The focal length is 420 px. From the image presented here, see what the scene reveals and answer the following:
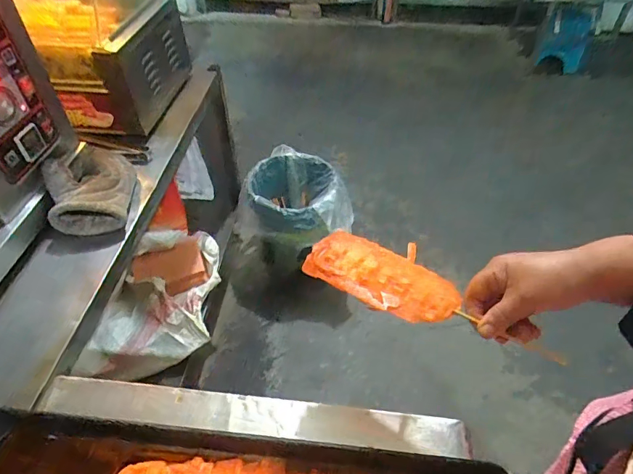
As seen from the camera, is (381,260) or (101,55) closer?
(381,260)

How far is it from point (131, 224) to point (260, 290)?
2.745 ft

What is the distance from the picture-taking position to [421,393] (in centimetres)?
139.2

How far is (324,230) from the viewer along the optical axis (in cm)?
138.9

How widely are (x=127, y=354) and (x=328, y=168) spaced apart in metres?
0.861

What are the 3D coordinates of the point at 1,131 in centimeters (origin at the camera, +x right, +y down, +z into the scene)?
(-49.5, -16.6, 65.7)

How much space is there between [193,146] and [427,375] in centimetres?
109.0

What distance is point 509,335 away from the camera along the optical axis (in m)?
0.404

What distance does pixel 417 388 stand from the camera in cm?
139.3

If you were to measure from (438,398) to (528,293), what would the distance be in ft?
3.682

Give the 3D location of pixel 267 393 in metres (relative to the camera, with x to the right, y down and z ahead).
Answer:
(-0.167, 0.533, 1.427)

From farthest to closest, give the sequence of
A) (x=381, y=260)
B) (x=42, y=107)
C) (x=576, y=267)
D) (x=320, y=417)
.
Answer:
(x=42, y=107)
(x=320, y=417)
(x=381, y=260)
(x=576, y=267)

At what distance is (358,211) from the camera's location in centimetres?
199.2

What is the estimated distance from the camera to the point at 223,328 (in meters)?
1.486

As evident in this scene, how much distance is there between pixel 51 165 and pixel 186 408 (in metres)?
0.514

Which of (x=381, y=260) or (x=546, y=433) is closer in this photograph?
(x=381, y=260)

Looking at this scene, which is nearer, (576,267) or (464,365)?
(576,267)

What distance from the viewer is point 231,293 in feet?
5.118

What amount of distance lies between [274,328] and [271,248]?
27.4cm

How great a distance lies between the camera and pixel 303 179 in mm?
1496

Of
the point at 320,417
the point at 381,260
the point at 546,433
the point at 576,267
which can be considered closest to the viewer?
the point at 576,267

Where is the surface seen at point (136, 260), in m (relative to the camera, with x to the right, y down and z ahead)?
(-0.562, 0.074, 1.309)

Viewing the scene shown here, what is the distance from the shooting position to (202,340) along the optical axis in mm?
1120
